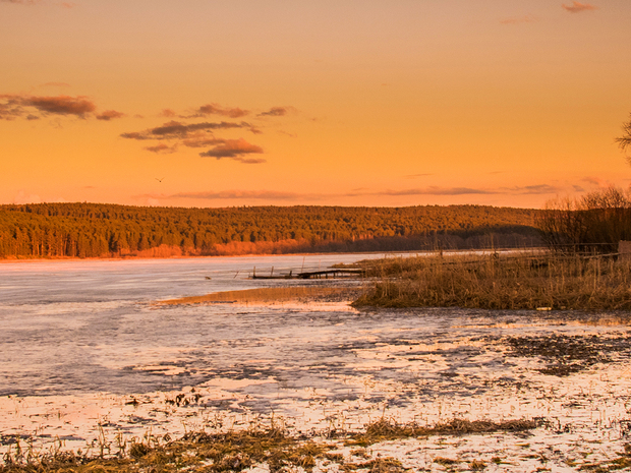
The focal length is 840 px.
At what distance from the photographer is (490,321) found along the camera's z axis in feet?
60.5

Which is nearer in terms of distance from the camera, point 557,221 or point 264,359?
point 264,359

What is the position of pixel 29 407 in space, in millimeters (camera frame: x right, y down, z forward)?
(-3103, 1853, 8881)

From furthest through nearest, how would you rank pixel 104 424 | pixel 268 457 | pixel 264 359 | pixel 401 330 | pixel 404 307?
pixel 404 307 > pixel 401 330 > pixel 264 359 > pixel 104 424 > pixel 268 457

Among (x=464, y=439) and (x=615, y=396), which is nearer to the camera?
(x=464, y=439)

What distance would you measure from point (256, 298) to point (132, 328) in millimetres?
10246

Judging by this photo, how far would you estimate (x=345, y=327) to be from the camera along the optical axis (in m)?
17.7

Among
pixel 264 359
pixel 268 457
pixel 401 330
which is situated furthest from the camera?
pixel 401 330

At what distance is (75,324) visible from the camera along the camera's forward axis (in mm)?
19035

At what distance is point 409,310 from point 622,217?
20767 mm

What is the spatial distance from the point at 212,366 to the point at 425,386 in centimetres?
341

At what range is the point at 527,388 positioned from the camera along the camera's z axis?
31.5 feet

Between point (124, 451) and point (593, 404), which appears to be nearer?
point (124, 451)

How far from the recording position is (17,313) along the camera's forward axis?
2262 cm

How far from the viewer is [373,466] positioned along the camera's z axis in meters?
6.10

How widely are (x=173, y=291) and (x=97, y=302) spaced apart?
22.4ft

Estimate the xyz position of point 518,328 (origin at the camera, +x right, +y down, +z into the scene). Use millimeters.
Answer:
(3975, 1828, 16836)

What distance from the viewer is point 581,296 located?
2187cm

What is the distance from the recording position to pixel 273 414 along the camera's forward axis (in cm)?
826

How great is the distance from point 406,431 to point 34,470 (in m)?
3.13

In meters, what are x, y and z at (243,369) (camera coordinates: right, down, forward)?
(-1.01, 1.85, 11.55)

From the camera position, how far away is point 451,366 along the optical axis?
11526 millimetres

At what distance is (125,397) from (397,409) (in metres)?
3.18
